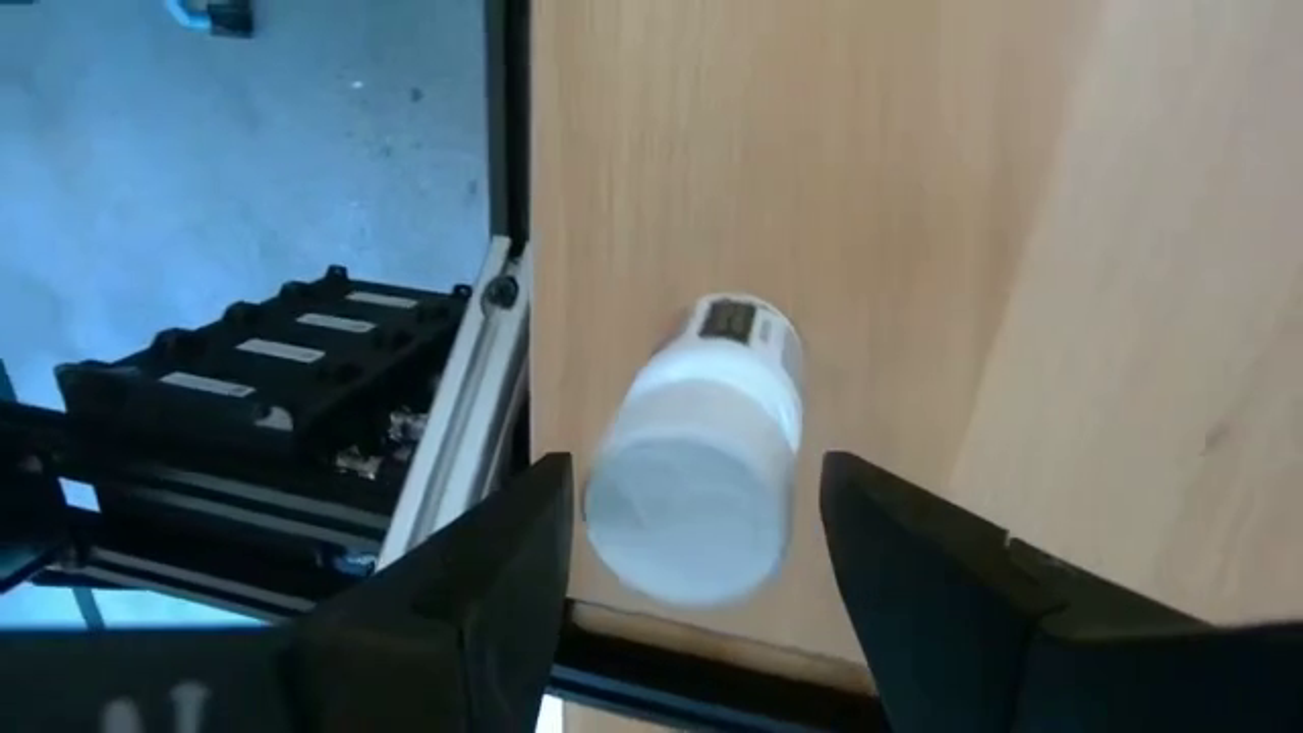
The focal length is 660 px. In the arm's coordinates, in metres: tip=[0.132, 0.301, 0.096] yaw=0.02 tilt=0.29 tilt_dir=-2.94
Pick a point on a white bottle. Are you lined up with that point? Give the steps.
White bottle: pixel (729, 528)
Going straight down, the gripper lands at: (760, 354)
Error right in the picture: about 0.007 m (measured parallel to the ground, though from here the point appears left of the landing spot)
Error up in the picture: about 0.016 m (measured parallel to the ground, though from here the point appears below the landing spot)
Picture right, in the arm's axes = (cos(yaw), sin(yaw)) = (cos(0.02), sin(0.02)) = (1.000, 0.020)
Picture up, in the arm's axes = (-sin(yaw), cos(yaw)) = (-0.020, 1.000)
Move = error right * picture right + error up * picture up = 0.007 * (1.000, 0.020) + 0.016 * (-0.020, 1.000) = (0.007, 0.016) m
Target = tip + move = (0.132, 0.301) + (0.007, 0.016) = (0.139, 0.317) m
Distance to move = sqrt(0.007^2 + 0.016^2) = 0.017 m
Lined up (within 0.02 m)? 0.017 < 0.02, so yes
